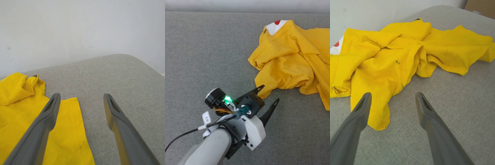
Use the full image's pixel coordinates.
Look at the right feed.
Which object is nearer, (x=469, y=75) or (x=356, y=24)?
(x=469, y=75)

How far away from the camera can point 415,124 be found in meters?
0.156

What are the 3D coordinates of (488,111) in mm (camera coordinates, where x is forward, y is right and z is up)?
(186, 115, -45)

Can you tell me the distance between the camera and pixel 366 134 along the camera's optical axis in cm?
14.0

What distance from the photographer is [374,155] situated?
0.129m

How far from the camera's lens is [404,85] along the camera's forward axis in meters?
0.174

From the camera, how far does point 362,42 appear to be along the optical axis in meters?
0.222

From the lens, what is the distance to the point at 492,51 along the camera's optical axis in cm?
26.4

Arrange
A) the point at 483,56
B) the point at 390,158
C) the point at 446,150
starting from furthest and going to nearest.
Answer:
the point at 483,56 → the point at 390,158 → the point at 446,150

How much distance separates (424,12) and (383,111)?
443 mm

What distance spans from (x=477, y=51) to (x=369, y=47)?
0.205 m

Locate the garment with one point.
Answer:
(398, 59)

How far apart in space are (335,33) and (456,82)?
0.385 metres

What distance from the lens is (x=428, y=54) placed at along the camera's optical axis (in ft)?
0.727

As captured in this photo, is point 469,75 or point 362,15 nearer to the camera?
point 469,75

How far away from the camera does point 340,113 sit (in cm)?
15.3

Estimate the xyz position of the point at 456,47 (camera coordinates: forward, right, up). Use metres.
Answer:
(0.212, 0.078, 0.062)

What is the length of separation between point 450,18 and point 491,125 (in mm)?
368
